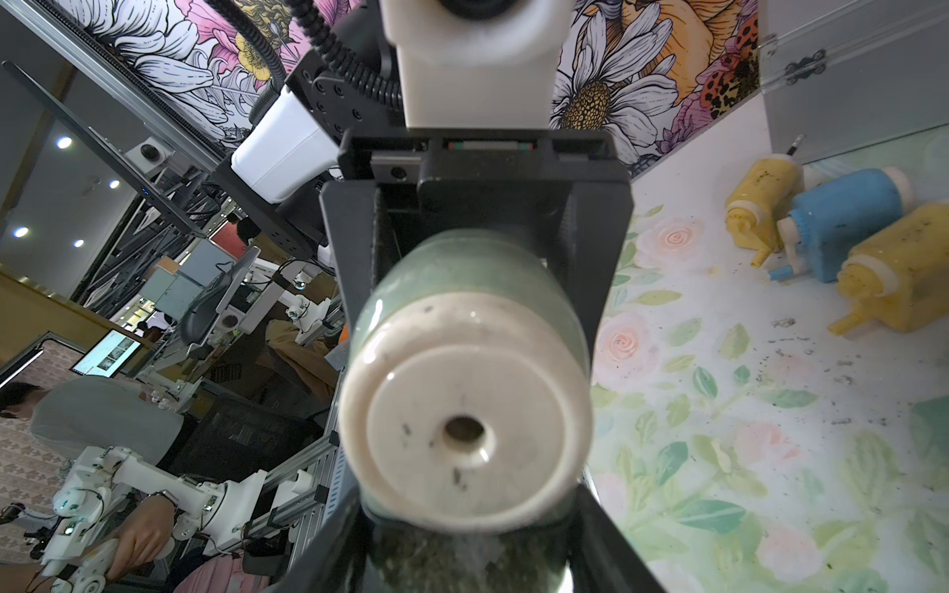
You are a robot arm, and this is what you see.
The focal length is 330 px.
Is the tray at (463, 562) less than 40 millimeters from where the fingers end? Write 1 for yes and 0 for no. 1
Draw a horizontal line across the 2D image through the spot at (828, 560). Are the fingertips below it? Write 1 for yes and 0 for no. 0
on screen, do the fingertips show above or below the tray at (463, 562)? above
